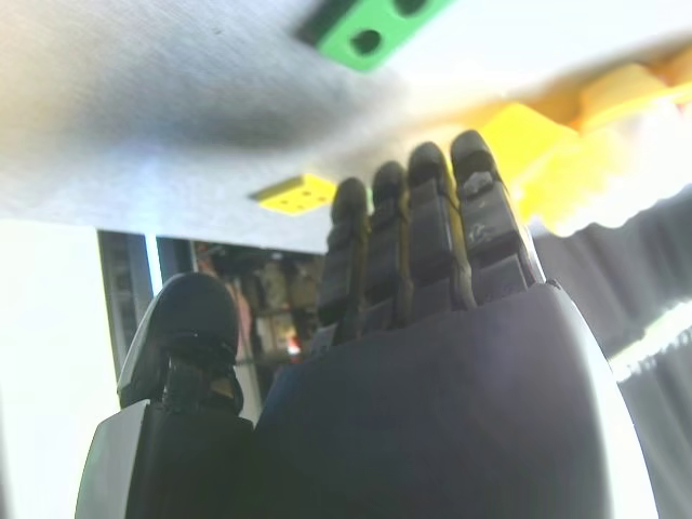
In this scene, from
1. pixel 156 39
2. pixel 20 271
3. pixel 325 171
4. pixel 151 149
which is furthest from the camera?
pixel 20 271

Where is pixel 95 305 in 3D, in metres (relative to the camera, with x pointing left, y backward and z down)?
(0.273, -0.352, 0.029)

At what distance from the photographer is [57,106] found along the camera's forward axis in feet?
0.41

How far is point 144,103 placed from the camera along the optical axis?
0.14 metres

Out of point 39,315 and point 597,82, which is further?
point 39,315

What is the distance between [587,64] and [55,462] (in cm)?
50.7

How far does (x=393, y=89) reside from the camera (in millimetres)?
163

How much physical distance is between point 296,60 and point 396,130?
7.9 centimetres

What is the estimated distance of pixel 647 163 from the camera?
0.585 ft

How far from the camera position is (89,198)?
195mm

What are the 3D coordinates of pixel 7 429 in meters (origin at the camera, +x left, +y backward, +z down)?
(0.319, -0.302, 0.135)

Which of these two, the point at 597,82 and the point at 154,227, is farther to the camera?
the point at 154,227

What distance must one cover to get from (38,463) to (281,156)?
0.36 m

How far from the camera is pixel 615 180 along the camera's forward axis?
19.5 centimetres

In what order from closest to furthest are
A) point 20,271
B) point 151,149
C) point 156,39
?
point 156,39 < point 151,149 < point 20,271

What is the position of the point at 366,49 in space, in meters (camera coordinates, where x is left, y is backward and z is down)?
(0.001, -0.124, -0.080)

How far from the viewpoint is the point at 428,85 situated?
0.17 metres

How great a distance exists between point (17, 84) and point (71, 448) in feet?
1.16

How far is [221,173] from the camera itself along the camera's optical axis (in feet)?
0.67

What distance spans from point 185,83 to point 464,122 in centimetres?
14.5

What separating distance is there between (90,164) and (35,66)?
6.6cm

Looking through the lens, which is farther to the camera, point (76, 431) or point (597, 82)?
point (76, 431)

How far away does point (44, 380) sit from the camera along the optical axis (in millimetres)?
322
